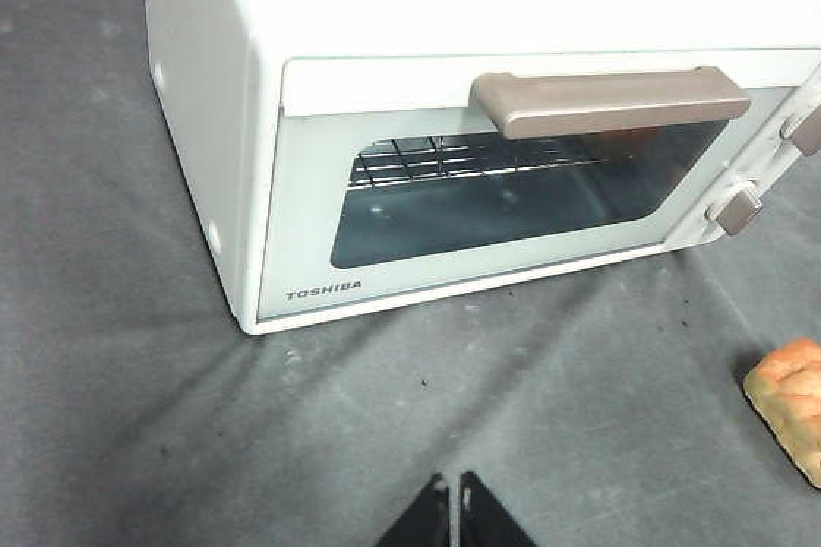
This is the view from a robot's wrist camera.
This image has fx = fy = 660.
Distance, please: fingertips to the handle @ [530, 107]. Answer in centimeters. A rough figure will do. It's 17 centimeters.
